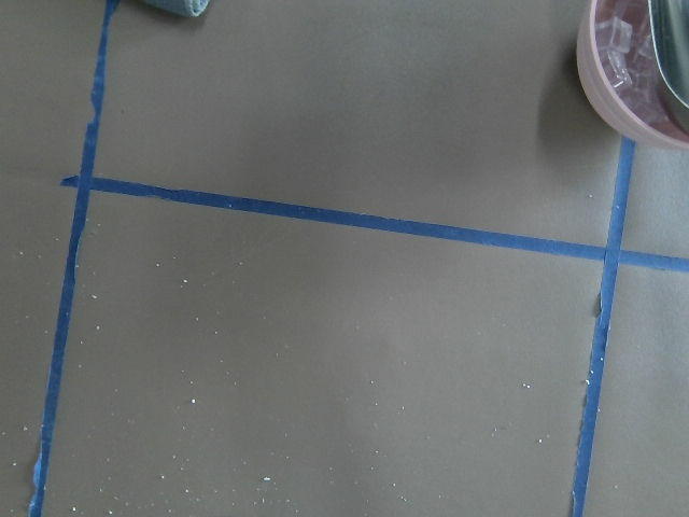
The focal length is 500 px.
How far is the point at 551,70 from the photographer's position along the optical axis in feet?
1.217

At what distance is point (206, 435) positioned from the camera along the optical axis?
1.227ft

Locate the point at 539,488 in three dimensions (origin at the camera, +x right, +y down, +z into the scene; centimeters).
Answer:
(14.3, 17.1, 36.7)

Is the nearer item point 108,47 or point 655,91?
point 655,91

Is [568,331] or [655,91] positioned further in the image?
[568,331]

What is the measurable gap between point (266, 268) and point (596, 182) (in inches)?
10.01

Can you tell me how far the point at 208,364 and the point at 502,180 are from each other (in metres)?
0.260

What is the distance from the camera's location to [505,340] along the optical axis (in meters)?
0.369

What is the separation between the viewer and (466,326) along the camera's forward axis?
1.215 feet

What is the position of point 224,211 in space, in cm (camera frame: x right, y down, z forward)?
(-9.2, -3.4, 37.6)

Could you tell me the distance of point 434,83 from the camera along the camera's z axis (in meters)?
0.373

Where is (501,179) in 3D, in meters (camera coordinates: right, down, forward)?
(0.116, -0.058, 0.371)

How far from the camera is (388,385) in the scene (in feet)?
1.218

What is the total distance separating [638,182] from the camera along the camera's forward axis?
369 millimetres

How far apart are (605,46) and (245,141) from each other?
0.256 metres

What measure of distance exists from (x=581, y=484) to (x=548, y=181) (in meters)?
0.225

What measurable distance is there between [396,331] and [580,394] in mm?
143

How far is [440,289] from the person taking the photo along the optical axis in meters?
0.371

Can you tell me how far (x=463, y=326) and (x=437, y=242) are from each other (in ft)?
0.214

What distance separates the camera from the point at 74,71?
380 mm

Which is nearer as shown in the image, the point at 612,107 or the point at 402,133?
the point at 612,107
